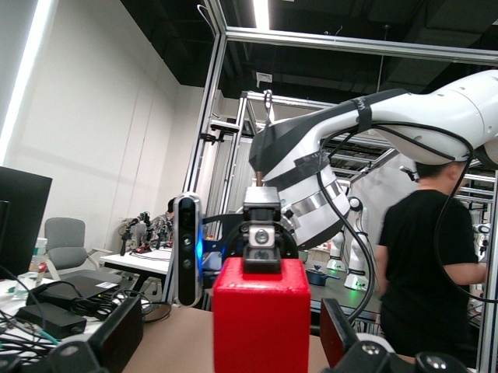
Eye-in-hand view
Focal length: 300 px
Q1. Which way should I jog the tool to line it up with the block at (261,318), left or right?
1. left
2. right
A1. 2

